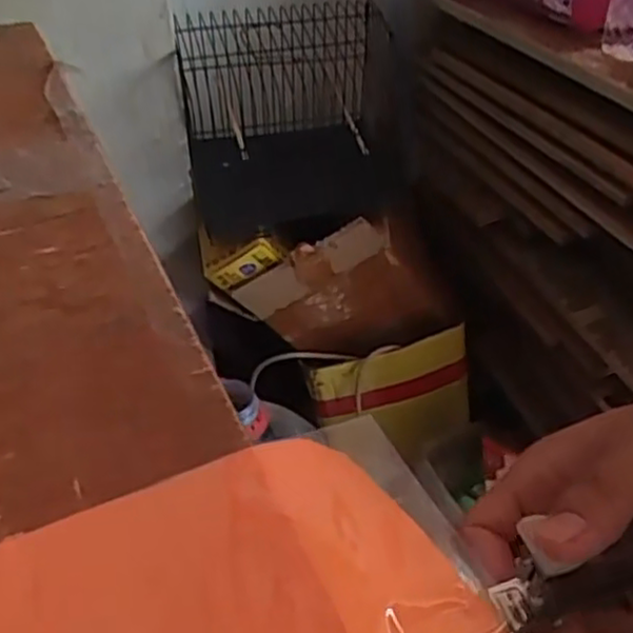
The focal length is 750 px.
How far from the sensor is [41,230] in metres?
0.350

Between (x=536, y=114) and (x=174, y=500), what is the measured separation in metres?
0.707

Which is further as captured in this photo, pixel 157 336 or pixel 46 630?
pixel 157 336

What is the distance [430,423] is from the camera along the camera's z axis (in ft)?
3.573

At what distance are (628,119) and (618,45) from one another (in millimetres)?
89

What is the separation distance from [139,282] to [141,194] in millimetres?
583

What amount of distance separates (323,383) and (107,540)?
79.1 centimetres

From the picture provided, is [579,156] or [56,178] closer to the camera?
[56,178]

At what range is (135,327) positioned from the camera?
0.306 metres

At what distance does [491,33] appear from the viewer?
0.885 m

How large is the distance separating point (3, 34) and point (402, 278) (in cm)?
56.0

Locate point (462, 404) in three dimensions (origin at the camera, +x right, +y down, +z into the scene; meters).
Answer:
(0.217, 0.130, 1.090)

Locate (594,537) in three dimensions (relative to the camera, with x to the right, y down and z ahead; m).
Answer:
(0.081, 0.065, 0.212)

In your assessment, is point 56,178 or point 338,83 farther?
point 338,83

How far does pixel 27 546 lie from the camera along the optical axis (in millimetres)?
237

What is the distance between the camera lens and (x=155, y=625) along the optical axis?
0.220 m

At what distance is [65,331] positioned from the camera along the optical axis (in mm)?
308

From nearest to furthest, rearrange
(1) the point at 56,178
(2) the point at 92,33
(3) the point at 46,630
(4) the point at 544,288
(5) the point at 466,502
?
(3) the point at 46,630
(1) the point at 56,178
(2) the point at 92,33
(4) the point at 544,288
(5) the point at 466,502

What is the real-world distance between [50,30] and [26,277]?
53.1 cm

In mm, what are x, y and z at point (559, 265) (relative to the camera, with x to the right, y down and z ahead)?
(279, -58, 834)

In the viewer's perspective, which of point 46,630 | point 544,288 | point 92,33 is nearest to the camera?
point 46,630

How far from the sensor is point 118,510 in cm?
24.5

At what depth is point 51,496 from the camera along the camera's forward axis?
249 millimetres
